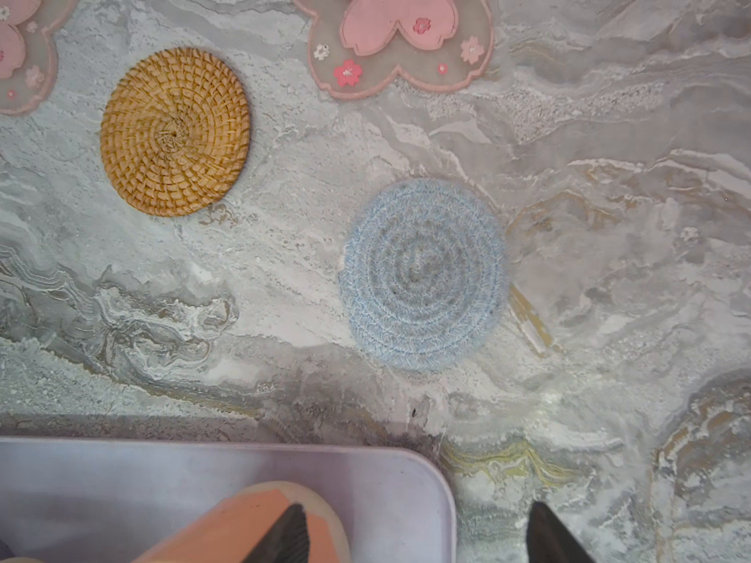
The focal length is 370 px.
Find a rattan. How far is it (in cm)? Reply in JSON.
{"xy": [175, 125], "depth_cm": 24.4}
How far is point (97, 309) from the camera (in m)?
0.247
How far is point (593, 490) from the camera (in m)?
0.208
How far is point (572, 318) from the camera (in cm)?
21.5
